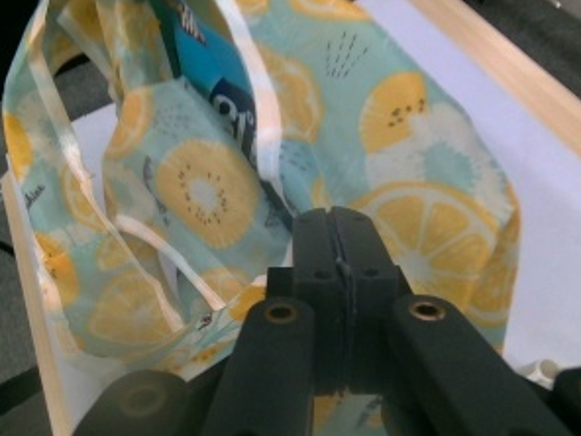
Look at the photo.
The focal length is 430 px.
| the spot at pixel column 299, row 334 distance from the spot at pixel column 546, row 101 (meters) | 0.493 |
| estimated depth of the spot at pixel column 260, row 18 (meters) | 0.165 |
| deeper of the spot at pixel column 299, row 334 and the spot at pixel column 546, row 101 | spot at pixel column 546, row 101 |
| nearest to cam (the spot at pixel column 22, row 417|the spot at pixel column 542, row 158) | spot at pixel column 542, row 158 |
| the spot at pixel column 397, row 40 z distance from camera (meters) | 0.491 |
